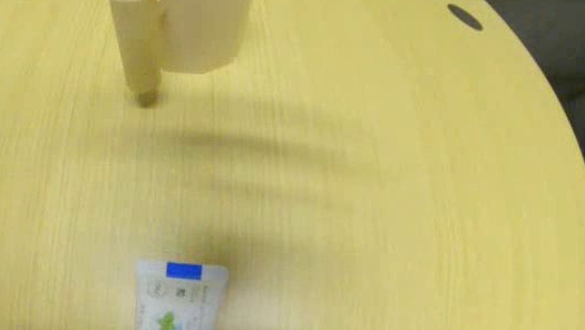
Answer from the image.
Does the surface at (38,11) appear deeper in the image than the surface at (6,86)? Yep.
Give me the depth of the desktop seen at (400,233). 23.1 centimetres.
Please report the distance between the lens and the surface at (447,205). 25.6 centimetres.
